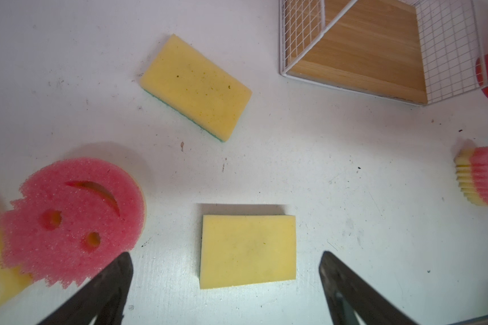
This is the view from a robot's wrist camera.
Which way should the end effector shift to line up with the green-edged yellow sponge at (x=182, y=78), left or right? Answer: Left for the green-edged yellow sponge at (x=182, y=78).
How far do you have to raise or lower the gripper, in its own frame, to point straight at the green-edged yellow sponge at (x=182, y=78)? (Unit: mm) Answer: Approximately 63 millimetres up.
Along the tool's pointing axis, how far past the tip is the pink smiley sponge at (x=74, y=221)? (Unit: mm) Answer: The pink smiley sponge at (x=74, y=221) is 56 millimetres ahead.
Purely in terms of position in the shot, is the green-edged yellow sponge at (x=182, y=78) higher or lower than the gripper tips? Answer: The green-edged yellow sponge at (x=182, y=78) is higher in the shot.
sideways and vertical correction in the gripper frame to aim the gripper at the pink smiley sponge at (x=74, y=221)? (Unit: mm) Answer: To line the gripper up with the pink smiley sponge at (x=74, y=221) in its own frame, it should move 125 millimetres to the left and 30 millimetres down.
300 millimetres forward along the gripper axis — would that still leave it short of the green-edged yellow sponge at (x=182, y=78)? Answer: No.
